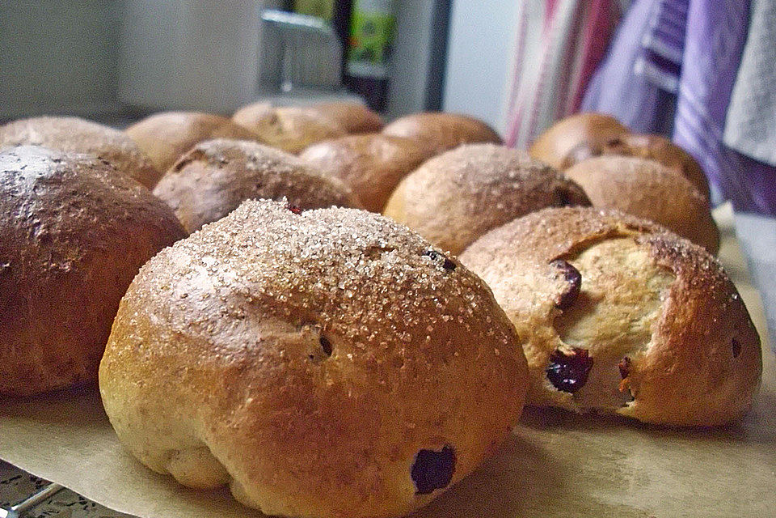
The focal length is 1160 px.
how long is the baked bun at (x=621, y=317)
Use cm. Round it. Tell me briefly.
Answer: Best guess, 9 cm.
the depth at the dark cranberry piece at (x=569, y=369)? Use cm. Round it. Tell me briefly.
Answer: Approximately 34 cm.
